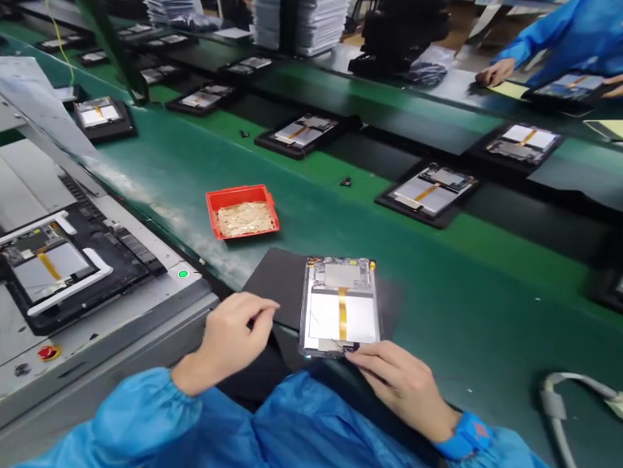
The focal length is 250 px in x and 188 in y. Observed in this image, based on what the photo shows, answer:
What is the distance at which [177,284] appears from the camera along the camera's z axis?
47.3cm

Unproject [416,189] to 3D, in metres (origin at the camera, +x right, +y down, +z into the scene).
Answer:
(0.228, -0.129, 0.621)

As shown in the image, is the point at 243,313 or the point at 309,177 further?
the point at 309,177

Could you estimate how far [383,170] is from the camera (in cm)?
67.0

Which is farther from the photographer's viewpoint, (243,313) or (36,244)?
(36,244)

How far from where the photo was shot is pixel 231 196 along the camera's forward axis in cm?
50.5

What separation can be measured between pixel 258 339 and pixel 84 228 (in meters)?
0.48

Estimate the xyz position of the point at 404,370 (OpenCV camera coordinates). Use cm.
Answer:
(10.5, 20.9, 30.4)

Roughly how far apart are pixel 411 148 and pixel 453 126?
0.46 m

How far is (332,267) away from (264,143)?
0.50 m

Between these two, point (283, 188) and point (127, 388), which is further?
point (283, 188)

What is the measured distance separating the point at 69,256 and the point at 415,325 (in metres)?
0.63

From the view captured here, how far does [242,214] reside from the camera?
0.52 metres

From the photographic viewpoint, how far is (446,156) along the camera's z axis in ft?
2.39

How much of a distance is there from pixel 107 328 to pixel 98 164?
45.3 cm

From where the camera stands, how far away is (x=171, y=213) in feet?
1.75

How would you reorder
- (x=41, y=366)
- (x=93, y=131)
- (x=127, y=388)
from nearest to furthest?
(x=127, y=388), (x=41, y=366), (x=93, y=131)

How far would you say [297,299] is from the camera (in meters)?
0.41

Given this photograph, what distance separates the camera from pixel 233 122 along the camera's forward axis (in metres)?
0.76

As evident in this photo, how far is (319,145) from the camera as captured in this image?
704mm

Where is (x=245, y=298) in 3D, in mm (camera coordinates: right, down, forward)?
(-82, 106, 299)

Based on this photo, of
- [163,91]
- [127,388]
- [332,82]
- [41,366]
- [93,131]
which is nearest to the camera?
[127,388]

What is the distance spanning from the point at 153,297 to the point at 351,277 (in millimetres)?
385
